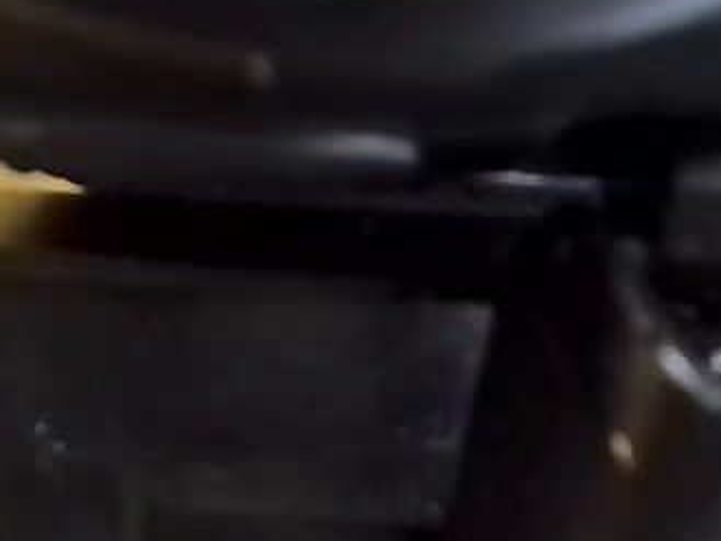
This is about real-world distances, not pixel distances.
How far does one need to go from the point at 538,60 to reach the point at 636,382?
2.7cm

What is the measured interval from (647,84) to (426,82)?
1.9cm

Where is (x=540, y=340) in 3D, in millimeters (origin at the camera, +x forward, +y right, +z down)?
(64, 18, 7)

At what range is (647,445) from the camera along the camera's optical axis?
50 millimetres

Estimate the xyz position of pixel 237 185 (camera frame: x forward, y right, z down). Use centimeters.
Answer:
(6.2, -1.1, -0.8)

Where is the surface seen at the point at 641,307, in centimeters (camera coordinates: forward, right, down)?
(5.3, 2.3, 0.3)

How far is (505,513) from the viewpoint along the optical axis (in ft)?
0.225

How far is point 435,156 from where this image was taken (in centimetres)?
5.9

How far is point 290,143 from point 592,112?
0.086 feet

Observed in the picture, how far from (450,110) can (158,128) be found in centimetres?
2.4

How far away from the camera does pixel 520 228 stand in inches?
2.96

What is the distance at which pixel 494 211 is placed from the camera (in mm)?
75

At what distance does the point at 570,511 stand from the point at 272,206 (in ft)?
0.155

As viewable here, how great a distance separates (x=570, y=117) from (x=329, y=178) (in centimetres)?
2.1

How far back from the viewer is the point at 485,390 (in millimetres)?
75

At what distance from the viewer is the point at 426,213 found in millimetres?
78

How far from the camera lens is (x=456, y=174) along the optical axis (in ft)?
0.211

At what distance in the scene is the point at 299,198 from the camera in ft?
0.215
